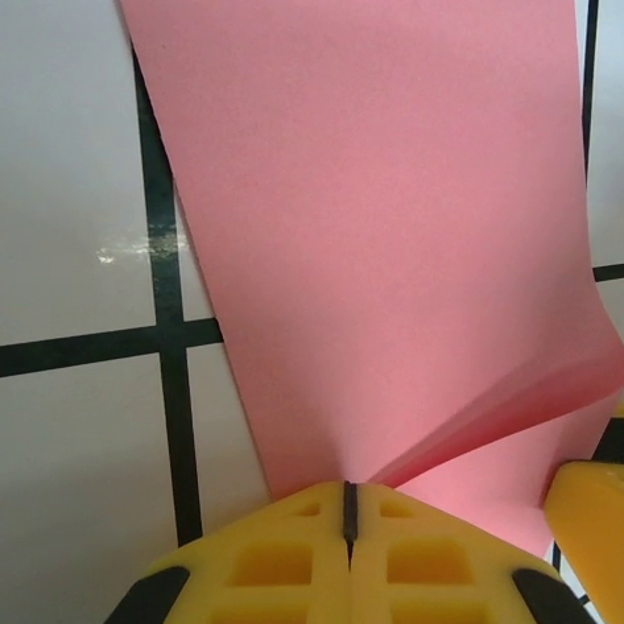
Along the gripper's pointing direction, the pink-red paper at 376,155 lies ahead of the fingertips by 2.5 centimeters.
